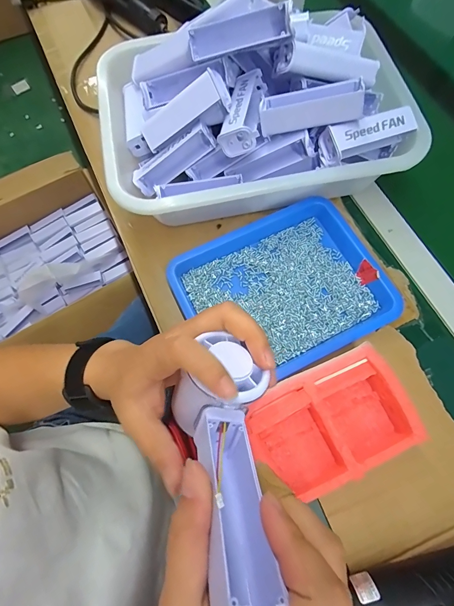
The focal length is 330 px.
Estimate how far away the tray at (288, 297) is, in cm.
37.1
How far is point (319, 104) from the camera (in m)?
0.324
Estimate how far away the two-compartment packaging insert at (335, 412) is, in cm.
30.9
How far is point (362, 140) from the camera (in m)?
0.345
